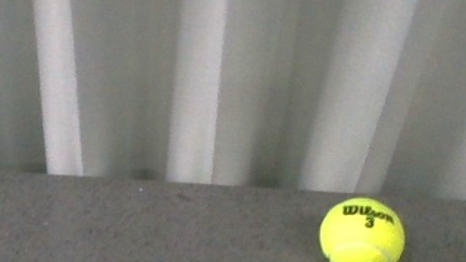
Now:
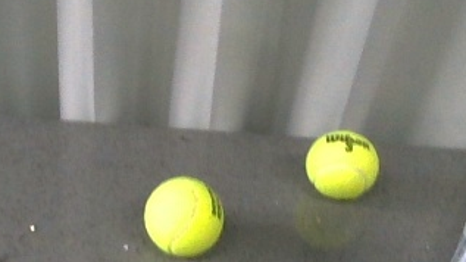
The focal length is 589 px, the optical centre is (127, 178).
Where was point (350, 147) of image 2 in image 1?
[371, 222]
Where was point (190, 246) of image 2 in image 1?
out of view
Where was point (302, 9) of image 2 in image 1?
[314, 55]
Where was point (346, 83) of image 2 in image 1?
[365, 136]
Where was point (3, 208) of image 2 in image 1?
out of view
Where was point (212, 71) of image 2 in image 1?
[213, 124]
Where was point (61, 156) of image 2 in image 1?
[43, 223]
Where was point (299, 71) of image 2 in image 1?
[311, 121]
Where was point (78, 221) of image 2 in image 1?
out of view
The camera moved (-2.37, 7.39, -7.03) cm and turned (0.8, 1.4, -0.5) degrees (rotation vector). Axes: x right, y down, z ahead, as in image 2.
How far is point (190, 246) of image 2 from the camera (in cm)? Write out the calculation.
In image 1: out of view, so can't triangulate
Depth by eye ≈ 48.0 cm
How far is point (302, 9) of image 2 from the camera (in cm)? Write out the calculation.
In image 1: (314, 55)
Lens distortion: small
Corrected for the turn = (314, 55) rotated by (-0.8, -1.4, 0.5) degrees = (299, 66)
Parallax in y = 66 - 9 = 57 px
Pixels from centre = 66 - 178 = -112 px
Depth = (focal length * move down - pixels from centre * move ahead) / parallax = (589 * 7.39 - (-112) * (-7.03)) / 57 = (4352.71 - 787.36) / 57 = 3565.35 / 57 = 62.5 cm
